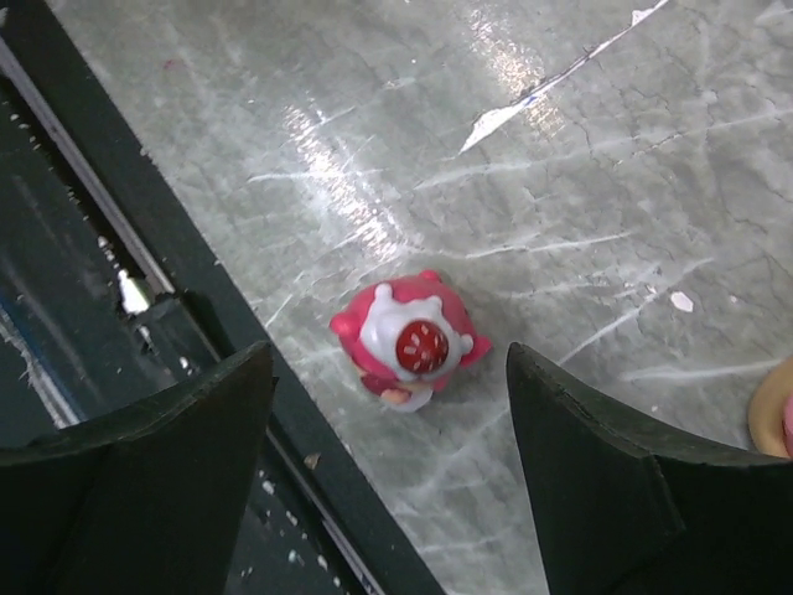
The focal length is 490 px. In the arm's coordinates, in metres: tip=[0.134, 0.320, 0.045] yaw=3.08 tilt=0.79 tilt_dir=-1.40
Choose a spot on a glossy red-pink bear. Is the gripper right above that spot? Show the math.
Glossy red-pink bear: pixel (405, 334)
Going straight down, the gripper lands at: (388, 355)
Offset right in the picture ≈ 0.011 m
Offset up in the picture ≈ 0.012 m
Picture right, in the arm's axes = (cos(yaw), sin(yaw)) = (cos(3.08), sin(3.08)) = (-0.998, 0.062)
Picture up, in the arm's axes = (-sin(yaw), cos(yaw)) = (-0.062, -0.998)
Move = offset right * picture right + offset up * picture up = 0.011 * (-0.998, 0.062) + 0.012 * (-0.062, -0.998) = (-0.012, -0.011) m
Goal = tip + move = (0.134, 0.320) + (-0.012, -0.011) = (0.122, 0.309) m
Length of the move = sqrt((-0.012)^2 + (-0.011)^2) = 0.016 m
Lined up (within 0.02 m)? 0.016 < 0.02, so yes
